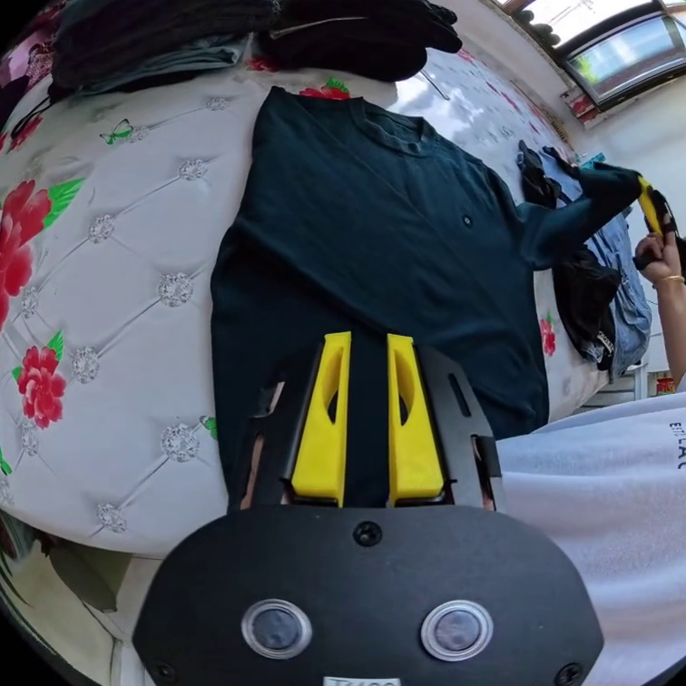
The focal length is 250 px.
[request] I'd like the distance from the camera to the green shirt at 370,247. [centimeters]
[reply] About 25.9 cm.
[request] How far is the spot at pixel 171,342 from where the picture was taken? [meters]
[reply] About 0.191 m.
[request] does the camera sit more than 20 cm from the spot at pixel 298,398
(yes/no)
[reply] No.
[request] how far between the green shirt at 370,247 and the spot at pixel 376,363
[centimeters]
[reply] About 12.2 cm.
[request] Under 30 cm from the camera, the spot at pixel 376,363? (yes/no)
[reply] Yes.
